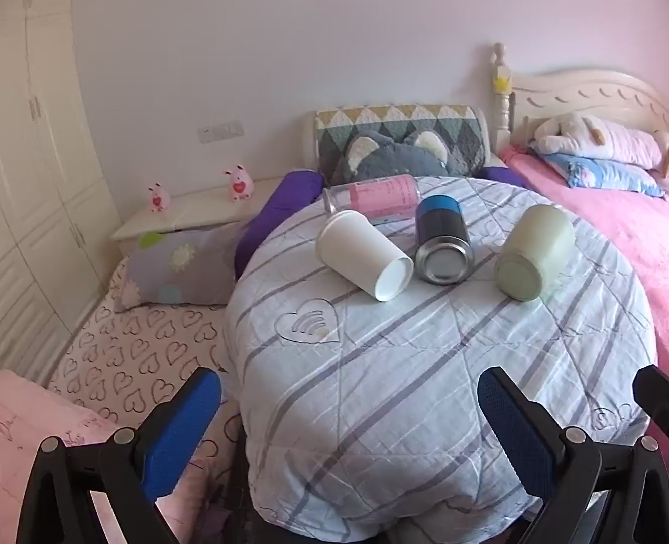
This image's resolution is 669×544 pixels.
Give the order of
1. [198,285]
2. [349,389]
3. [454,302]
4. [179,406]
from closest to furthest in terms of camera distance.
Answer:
1. [179,406]
2. [349,389]
3. [454,302]
4. [198,285]

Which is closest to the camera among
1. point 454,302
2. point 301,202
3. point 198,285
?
point 454,302

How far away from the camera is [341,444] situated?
21.3 centimetres

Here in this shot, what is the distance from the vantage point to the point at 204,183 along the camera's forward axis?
61.13 inches

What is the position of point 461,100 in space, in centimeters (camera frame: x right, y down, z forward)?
(56.0, -77.6, 115.0)

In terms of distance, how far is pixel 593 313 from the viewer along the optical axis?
0.248 m

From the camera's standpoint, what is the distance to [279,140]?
138.3 cm

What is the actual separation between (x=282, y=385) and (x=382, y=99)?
4.321 ft

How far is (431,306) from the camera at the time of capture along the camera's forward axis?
30.8 centimetres

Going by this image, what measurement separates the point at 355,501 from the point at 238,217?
1153 mm

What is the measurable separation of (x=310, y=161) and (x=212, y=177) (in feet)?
2.146

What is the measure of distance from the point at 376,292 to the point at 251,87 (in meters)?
1.365

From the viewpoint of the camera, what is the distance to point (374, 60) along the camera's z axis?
1.111 meters

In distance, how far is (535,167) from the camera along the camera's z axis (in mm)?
1026

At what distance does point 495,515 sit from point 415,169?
1028mm

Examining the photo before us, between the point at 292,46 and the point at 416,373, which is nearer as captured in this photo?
the point at 416,373

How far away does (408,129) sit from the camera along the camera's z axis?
3.610 ft

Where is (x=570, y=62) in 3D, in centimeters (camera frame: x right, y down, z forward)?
(110.3, -101.5, 88.1)

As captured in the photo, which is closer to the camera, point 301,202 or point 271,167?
point 301,202

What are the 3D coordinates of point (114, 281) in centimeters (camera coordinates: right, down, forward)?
(-109.0, 3.9, 124.7)

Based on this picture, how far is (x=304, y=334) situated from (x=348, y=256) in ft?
0.298

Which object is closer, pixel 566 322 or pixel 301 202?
pixel 566 322

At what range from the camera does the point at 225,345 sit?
1.356 ft
